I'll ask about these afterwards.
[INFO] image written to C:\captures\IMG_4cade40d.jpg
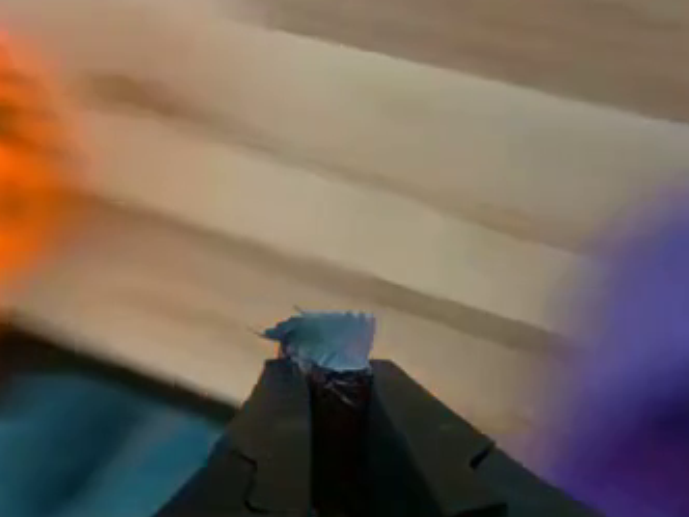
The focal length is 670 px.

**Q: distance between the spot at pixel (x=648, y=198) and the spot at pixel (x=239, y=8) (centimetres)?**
16.0cm

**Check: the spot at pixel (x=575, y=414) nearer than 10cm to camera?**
No

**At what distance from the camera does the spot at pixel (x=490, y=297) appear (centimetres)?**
27.4cm

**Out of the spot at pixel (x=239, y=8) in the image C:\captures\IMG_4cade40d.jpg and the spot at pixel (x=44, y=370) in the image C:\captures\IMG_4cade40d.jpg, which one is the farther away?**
The spot at pixel (x=44, y=370) in the image C:\captures\IMG_4cade40d.jpg

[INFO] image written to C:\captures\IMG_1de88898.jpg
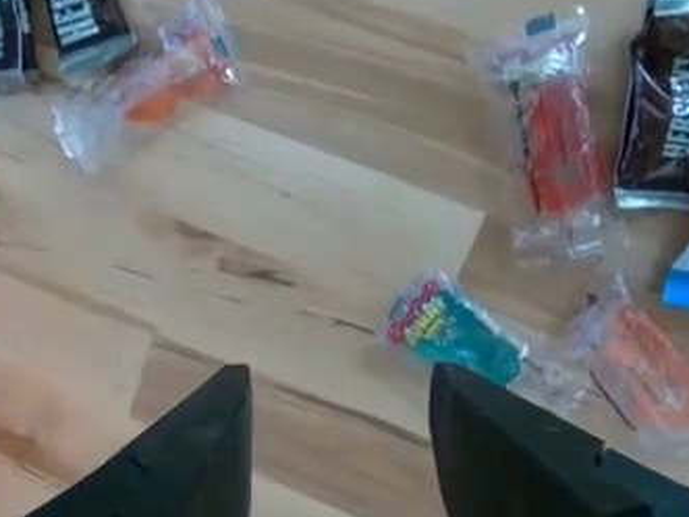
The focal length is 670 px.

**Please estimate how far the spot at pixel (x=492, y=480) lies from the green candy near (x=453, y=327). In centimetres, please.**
16.3cm

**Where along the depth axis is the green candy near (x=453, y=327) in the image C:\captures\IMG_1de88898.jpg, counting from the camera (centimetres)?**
24.3cm

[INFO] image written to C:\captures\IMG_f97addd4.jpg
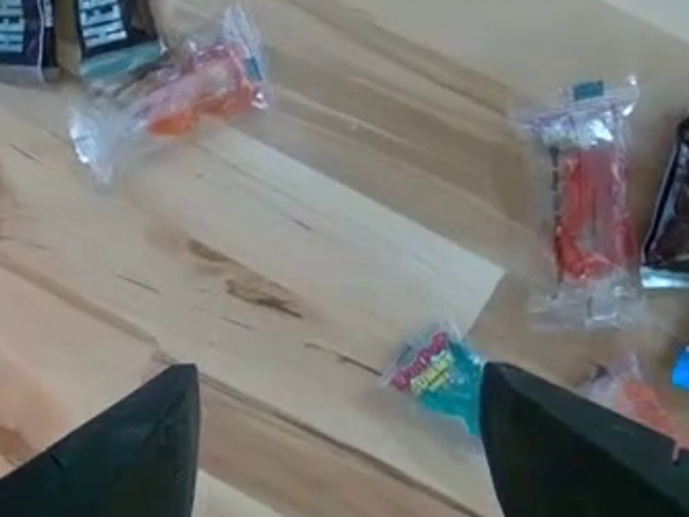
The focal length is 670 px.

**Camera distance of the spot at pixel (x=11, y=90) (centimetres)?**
24.8cm

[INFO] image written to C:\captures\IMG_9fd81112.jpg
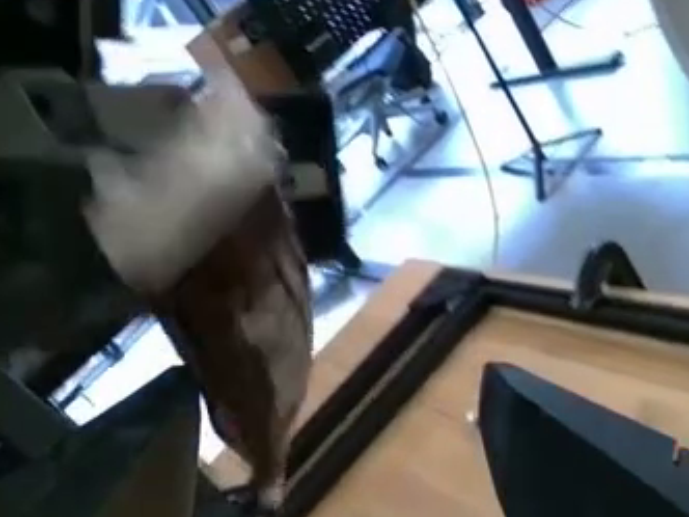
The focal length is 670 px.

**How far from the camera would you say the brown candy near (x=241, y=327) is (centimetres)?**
10.9cm

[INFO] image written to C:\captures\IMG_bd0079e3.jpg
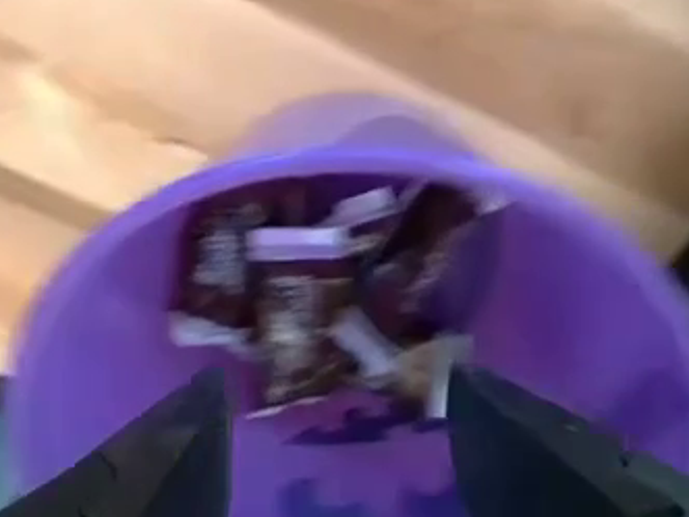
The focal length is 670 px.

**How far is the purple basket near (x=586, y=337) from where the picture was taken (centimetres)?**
18.5cm

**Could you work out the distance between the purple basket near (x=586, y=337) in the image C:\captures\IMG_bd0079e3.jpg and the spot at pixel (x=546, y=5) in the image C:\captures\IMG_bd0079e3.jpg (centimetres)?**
10.0cm

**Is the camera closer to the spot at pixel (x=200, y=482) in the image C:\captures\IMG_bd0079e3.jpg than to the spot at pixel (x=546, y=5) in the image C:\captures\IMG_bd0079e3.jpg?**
Yes

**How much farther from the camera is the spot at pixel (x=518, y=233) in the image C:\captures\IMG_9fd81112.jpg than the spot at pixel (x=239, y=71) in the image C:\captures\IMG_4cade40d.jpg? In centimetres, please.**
225.0cm

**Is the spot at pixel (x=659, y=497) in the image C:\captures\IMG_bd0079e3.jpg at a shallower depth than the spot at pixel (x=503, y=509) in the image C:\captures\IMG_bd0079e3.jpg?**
Yes

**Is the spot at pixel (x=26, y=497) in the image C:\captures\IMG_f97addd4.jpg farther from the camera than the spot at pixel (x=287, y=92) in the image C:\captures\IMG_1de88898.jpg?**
No

